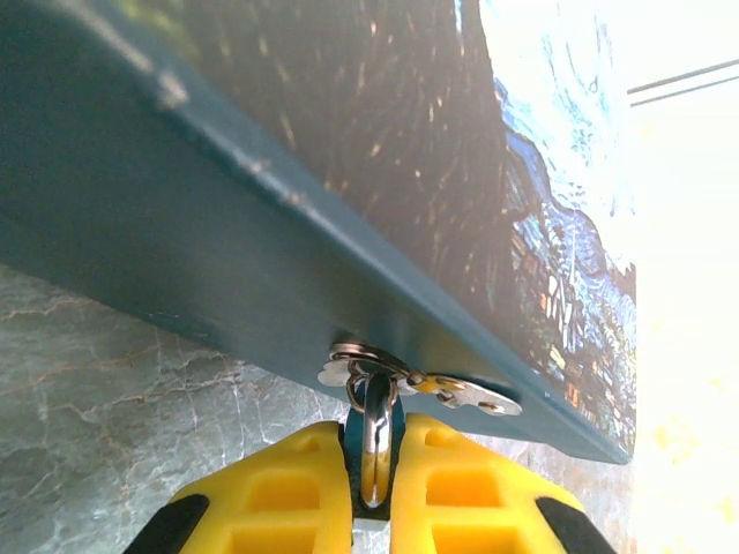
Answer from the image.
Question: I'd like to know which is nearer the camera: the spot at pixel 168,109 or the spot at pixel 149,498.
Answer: spot at pixel 168,109

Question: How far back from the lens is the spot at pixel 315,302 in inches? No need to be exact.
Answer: 2

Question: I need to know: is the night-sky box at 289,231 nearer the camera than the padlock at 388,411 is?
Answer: Yes

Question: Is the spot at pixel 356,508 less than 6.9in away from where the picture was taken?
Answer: Yes

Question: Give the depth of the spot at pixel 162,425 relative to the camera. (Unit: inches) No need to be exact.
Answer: 4

